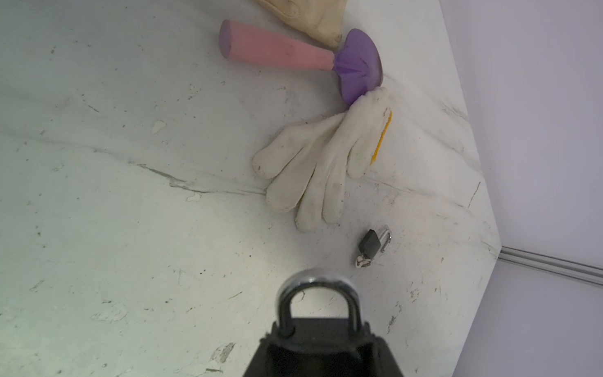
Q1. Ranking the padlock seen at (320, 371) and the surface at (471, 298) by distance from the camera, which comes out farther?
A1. I think the surface at (471, 298).

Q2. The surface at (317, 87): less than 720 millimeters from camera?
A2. yes

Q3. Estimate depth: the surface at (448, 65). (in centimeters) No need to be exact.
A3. Somewhere near 45 centimeters.

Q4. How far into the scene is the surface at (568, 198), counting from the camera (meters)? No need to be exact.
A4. 0.52 meters or so.

